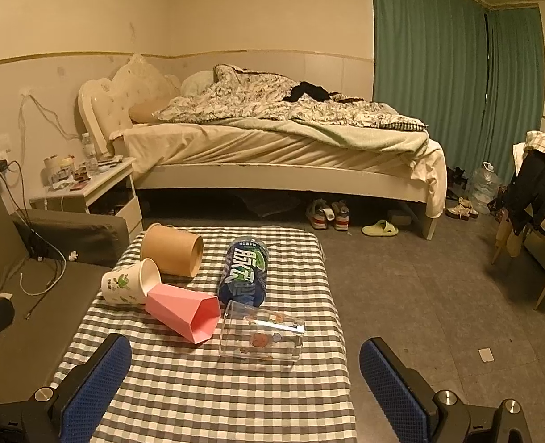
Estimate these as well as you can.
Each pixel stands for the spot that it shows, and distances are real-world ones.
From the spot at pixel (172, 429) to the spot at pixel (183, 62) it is 3009 mm.
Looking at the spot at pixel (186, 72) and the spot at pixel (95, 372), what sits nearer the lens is the spot at pixel (95, 372).
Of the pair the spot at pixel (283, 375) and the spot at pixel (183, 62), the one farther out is the spot at pixel (183, 62).
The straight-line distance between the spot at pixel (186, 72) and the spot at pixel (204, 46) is 331 mm.
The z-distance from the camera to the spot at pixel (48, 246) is 775 mm.
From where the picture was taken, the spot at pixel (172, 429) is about 221 mm away.
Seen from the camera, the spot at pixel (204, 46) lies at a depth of 2349 mm.
